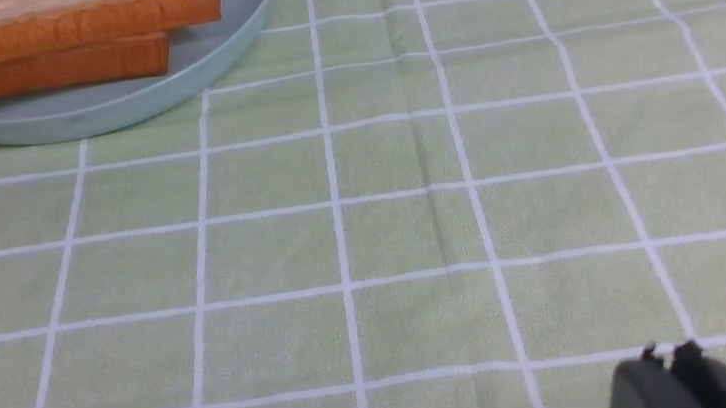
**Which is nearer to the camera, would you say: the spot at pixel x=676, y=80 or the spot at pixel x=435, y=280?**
spot at pixel x=435, y=280

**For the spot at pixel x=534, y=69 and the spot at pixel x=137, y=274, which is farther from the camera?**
spot at pixel x=534, y=69

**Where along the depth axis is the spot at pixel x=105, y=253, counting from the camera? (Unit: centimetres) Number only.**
31.3

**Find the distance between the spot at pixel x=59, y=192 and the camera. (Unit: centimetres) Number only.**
33.9

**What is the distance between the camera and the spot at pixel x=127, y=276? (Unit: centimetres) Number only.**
30.3

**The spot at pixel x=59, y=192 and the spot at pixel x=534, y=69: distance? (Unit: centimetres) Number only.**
19.0

